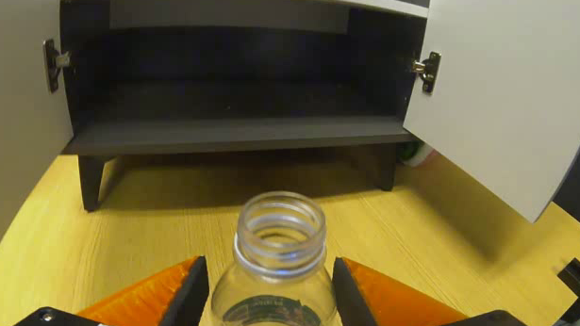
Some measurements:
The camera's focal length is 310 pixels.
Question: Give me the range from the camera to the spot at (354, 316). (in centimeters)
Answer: 11.0 centimeters.

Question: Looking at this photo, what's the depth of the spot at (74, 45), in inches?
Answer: 10.1 inches.

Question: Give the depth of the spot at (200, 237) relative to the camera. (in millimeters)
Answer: 346 millimeters.

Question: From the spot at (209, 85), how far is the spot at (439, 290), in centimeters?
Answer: 49.1 centimeters.

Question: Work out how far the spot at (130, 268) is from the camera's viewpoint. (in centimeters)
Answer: 28.8 centimeters.

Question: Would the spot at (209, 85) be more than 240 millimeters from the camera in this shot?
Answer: Yes.

